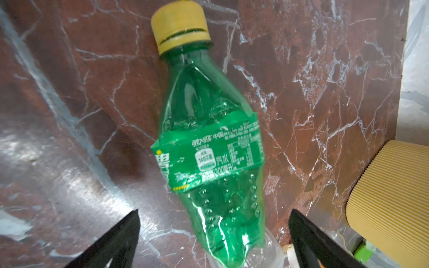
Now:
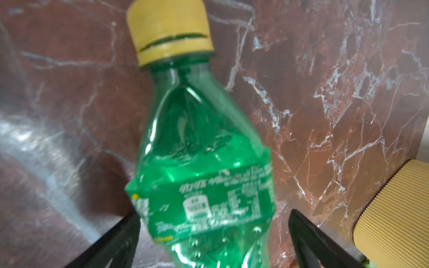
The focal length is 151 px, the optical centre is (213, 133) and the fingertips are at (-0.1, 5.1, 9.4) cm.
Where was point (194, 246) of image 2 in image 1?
[203, 193]
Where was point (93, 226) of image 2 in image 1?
[121, 191]
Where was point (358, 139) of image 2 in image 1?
[337, 119]
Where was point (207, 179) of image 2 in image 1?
[211, 135]
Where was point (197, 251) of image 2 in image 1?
[206, 199]
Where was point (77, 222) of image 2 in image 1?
[109, 187]
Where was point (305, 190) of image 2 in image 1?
[295, 166]
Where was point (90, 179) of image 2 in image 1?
[119, 149]
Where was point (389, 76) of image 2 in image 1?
[357, 64]
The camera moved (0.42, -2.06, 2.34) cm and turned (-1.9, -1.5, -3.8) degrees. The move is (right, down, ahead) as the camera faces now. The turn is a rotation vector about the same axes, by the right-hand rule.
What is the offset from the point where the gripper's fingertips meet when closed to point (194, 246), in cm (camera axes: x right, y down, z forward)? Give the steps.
Same point in image 1: (203, 193)
Lens distortion: small
With the camera's turn undone = (203, 193) rotated by (1.9, 1.5, 3.8) degrees = (203, 187)
Parallax in y = 187 − 246 = -59 px
Pixels from centre = 187 − 133 = 54 px
Depth = (focal length × move down − pixels from centre × move ahead) / parallax = (151 × (-2.06) − 54 × 2.34) / (-59) = (-311.06 − 126.36) / (-59) = -437.42 / (-59) = 7.4 cm
Right of the camera ≈ -1.0 cm
Down from the camera ≈ 5.2 cm
From the fingertips = (right, down, depth) − fingertips = (-1.0, 5.2, 7.4) − (-0.1, 5.1, 9.4) = (-0.9, 0.1, -2.0) cm
Between the fingers? yes
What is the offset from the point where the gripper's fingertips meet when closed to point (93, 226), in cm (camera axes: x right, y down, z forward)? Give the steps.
Same point in image 1: (121, 191)
Lens distortion: small
With the camera's turn undone = (121, 191) rotated by (1.9, 1.5, 3.8) degrees = (124, 179)
Parallax in y = 179 − 226 = -47 px
Pixels from centre = 179 − 133 = 46 px
Depth = (focal length × move down − pixels from centre × move ahead) / parallax = (151 × (-2.06) − 46 × 2.34) / (-47) = (-311.06 − 107.64) / (-47) = -418.7 / (-47) = 8.9 cm
Right of the camera ≈ -7.2 cm
Down from the camera ≈ 5.2 cm
From the fingertips = (right, down, depth) − fingertips = (-7.2, 5.2, 8.9) − (-0.1, 5.1, 9.4) = (-7.1, 0.1, -0.5) cm
Between the fingers? no
